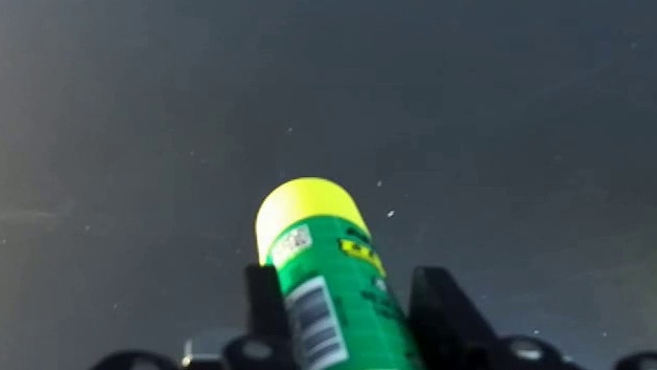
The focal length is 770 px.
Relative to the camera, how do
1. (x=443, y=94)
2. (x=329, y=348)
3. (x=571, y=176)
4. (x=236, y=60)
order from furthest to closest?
(x=571, y=176) > (x=443, y=94) > (x=236, y=60) > (x=329, y=348)

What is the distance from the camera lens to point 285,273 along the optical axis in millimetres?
170

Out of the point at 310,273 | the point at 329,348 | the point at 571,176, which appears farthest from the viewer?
the point at 571,176

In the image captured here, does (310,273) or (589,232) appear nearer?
(310,273)

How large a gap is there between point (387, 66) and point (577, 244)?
0.353 feet

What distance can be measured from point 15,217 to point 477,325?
0.597 feet

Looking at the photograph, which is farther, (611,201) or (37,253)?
(611,201)

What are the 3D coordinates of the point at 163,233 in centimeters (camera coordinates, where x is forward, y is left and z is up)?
(27.5, 6.0, -1.8)

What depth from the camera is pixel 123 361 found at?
115mm

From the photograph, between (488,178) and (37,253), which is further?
(488,178)

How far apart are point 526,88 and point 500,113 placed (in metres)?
0.012

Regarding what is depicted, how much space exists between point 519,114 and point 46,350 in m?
0.196

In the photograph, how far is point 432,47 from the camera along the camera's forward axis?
0.886ft

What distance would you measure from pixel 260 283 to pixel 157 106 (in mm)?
121

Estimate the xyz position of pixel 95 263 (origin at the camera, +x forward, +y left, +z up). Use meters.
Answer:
(0.274, 0.086, -0.029)

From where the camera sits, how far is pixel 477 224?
301 millimetres

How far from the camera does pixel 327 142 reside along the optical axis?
27.5cm

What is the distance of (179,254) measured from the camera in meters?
0.280

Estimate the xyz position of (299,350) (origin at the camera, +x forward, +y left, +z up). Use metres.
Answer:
(0.146, 0.006, -0.032)

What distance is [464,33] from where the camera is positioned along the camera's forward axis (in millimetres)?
271

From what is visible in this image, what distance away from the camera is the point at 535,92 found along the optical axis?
28.5 centimetres

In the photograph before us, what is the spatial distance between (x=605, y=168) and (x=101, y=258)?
0.188m

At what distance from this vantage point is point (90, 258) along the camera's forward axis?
27.3cm
